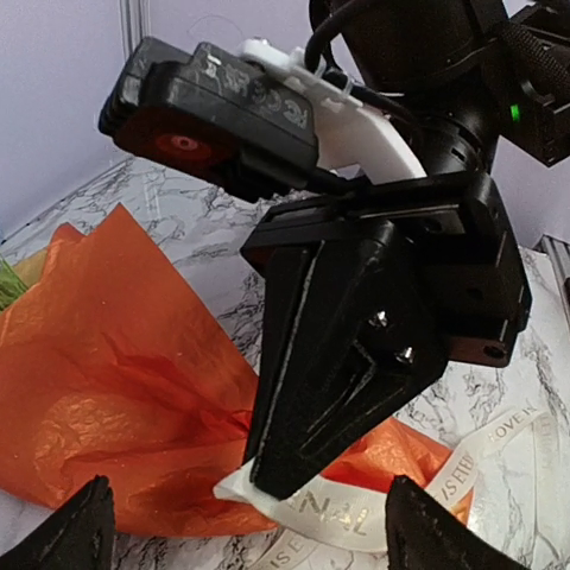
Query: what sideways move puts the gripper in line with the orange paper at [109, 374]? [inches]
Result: left by 3.9
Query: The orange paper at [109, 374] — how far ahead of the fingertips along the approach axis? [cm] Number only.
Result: 16.2
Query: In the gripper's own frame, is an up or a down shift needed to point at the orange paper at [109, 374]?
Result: down
